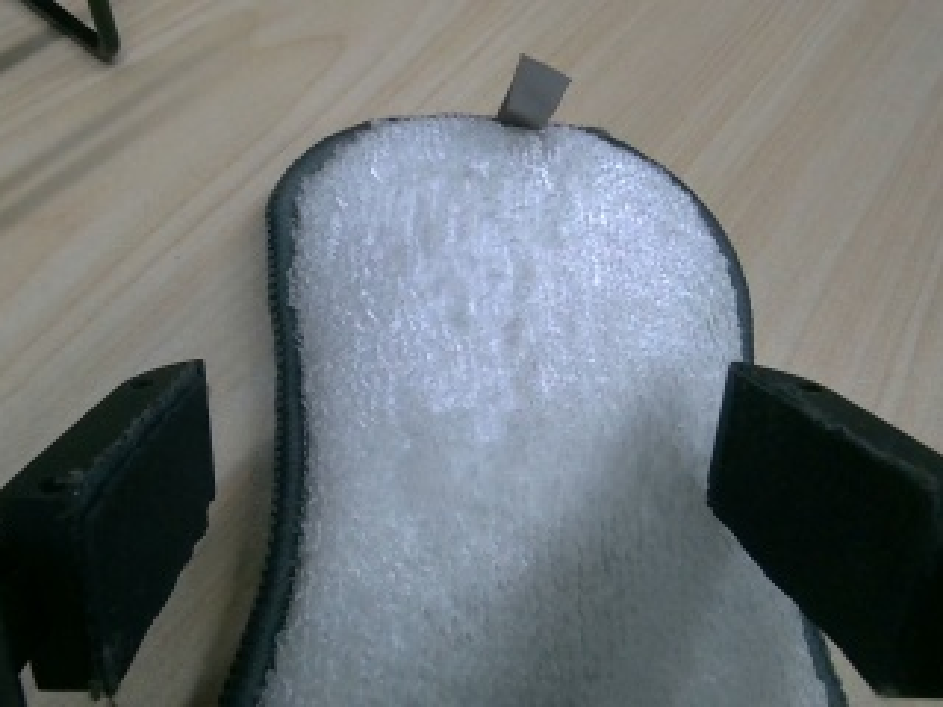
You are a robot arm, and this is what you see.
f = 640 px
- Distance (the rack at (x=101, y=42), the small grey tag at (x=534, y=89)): 97 millimetres
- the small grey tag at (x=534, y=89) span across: 10 millimetres
